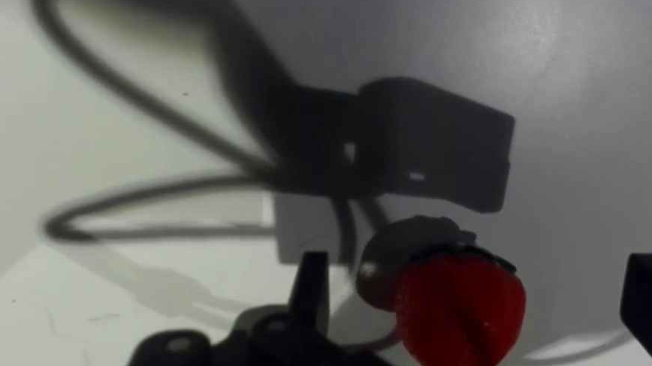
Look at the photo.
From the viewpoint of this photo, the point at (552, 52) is 7.1 in away.
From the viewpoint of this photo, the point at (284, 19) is 6.8 in away.
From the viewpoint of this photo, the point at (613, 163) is 7.9 in away.
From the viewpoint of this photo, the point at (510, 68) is 7.2 in away.
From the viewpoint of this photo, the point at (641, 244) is 8.5 in away.
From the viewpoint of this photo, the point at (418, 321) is 7.4 in away.
